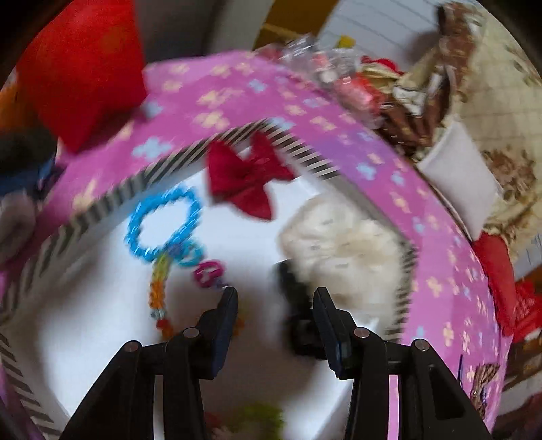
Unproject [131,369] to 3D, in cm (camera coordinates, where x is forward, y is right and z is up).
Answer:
(4.9, -4.8, -4.4)

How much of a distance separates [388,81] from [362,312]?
0.853 meters

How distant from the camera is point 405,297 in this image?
157 millimetres

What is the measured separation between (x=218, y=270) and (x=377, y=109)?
725mm

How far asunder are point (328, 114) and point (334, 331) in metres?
0.457

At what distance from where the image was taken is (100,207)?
10.4cm

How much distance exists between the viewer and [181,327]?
0.116 metres

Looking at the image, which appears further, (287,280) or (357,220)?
(357,220)

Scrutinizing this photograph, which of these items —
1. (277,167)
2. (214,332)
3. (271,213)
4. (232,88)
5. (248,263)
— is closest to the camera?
(214,332)

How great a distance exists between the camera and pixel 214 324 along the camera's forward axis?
79 millimetres

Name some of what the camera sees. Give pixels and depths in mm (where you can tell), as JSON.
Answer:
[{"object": "black bracelet", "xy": [291, 288]}, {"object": "red bow", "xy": [244, 179], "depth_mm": 166}, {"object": "striped-rim box", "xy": [112, 200], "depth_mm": 110}, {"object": "blue bracelet", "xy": [163, 223]}, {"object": "cream scrunchie", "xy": [342, 240], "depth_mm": 163}, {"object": "multicoloured bracelet", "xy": [159, 288]}]

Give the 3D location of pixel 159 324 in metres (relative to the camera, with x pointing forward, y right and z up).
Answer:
(0.111, -0.072, -0.053)

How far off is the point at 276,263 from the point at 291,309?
3.8cm

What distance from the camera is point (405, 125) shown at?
1.695ft

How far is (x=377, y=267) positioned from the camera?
0.157m

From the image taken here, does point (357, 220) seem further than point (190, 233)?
Yes

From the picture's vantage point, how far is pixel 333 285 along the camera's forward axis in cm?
13.5

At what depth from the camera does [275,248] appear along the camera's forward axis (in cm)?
17.1
